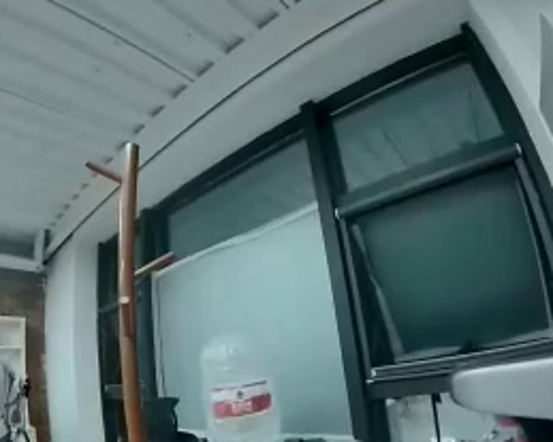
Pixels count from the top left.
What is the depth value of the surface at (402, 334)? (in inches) It's 55.6 inches away.
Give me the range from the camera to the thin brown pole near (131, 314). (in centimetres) Roughly 51.8 centimetres from the viewpoint.
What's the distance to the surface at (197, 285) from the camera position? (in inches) Its depth is about 88.0 inches.
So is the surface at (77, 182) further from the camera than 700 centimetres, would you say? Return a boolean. False
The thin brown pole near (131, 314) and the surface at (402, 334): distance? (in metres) 1.300 metres or so.
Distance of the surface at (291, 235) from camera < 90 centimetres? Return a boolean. False
